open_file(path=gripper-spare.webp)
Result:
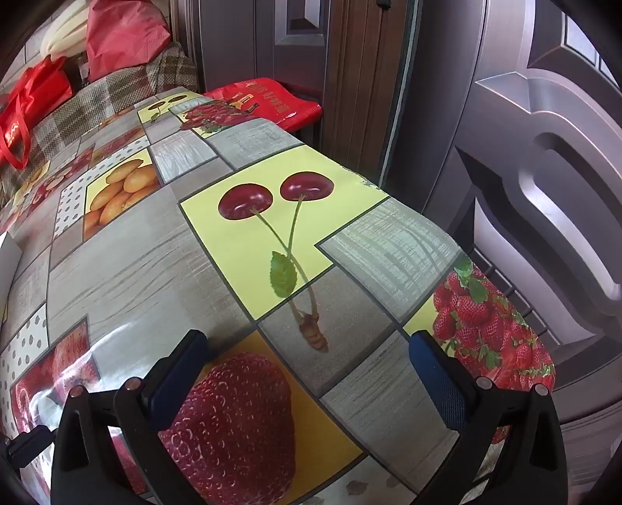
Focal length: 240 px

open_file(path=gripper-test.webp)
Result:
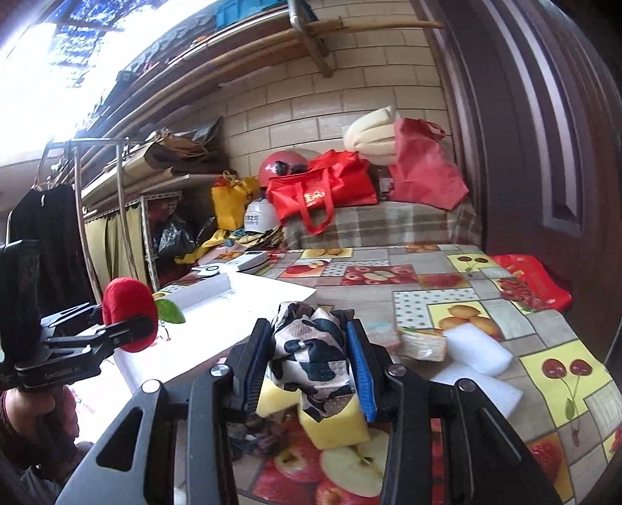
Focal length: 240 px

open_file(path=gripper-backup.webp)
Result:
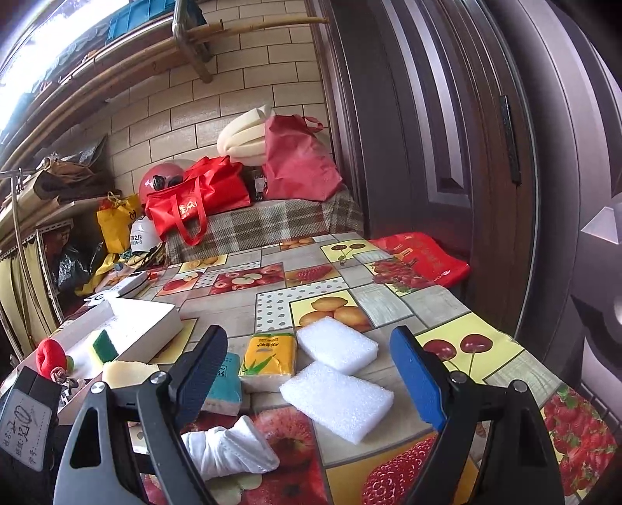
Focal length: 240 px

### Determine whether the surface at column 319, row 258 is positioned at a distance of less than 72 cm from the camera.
yes

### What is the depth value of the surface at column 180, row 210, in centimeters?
approx. 76.0 cm

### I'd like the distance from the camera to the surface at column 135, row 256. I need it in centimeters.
approx. 86.0 cm

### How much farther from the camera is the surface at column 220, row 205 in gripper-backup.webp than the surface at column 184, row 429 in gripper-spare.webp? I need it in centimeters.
70.9 cm

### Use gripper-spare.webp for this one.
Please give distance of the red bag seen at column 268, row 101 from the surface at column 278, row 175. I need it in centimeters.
approx. 49.7 cm

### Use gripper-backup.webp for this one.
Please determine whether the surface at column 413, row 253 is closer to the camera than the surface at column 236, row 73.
yes

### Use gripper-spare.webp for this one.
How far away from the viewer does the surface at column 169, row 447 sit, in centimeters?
approx. 7.4 cm

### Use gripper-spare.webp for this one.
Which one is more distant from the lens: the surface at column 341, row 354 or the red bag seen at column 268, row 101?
the red bag seen at column 268, row 101

